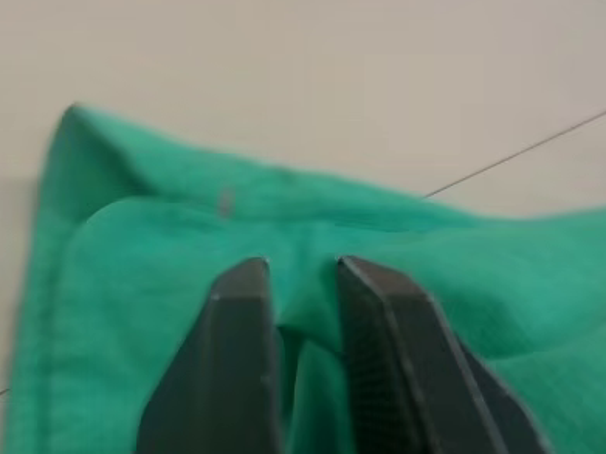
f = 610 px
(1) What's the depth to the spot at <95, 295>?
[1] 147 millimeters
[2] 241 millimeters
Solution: 1
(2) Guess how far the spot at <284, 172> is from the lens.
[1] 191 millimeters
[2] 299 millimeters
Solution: 1
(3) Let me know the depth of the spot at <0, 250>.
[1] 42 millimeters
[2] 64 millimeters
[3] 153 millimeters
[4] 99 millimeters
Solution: 3
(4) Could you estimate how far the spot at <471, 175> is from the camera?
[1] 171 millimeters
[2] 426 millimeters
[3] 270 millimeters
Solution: 3
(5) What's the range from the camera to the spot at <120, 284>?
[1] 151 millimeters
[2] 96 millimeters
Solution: 1
